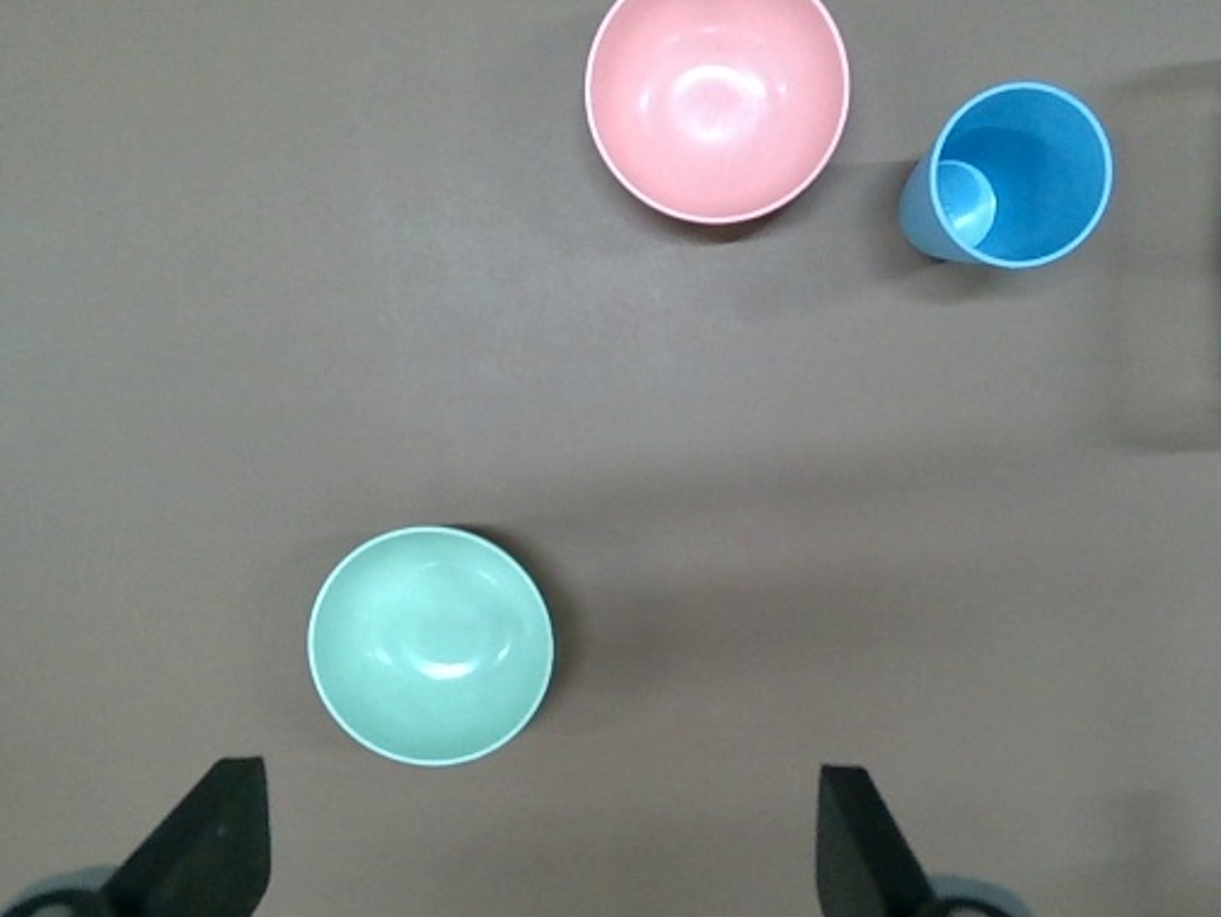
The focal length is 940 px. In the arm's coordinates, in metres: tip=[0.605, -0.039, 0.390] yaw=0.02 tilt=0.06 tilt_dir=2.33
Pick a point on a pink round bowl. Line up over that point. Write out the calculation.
Pink round bowl: at (716, 71)
Going straight down, the gripper lands at: (616, 497)
Offset right in the picture ~ 0.060 m
Offset up in the picture ~ 0.237 m
Picture right, in the arm's axes = (cos(yaw), sin(yaw)) = (cos(0.02), sin(0.02)) = (1.000, 0.020)
Picture up, in the arm's axes = (-sin(yaw), cos(yaw)) = (-0.020, 1.000)
Move = offset right * picture right + offset up * picture up = 0.060 * (1.000, 0.020) + 0.237 * (-0.020, 1.000) = (0.055, 0.238) m
New position = tip + move = (0.605, -0.039) + (0.055, 0.238) = (0.660, 0.199) m
Distance to move = sqrt(0.055**2 + 0.238**2) = 0.244 m
Lined up to begin with (within 0.02 m)? 0.244 >= 0.02, so no
